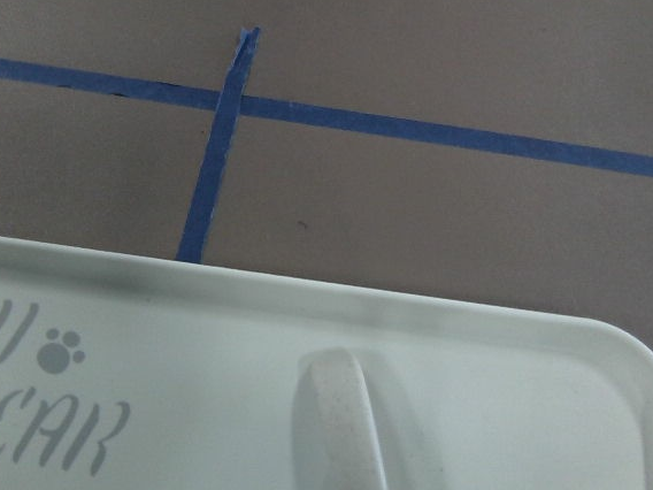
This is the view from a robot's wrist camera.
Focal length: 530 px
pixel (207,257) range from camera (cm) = 21.4
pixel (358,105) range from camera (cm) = 23.9
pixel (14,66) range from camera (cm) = 24.5
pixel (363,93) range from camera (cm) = 24.1
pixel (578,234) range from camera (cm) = 21.9
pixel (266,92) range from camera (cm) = 24.1
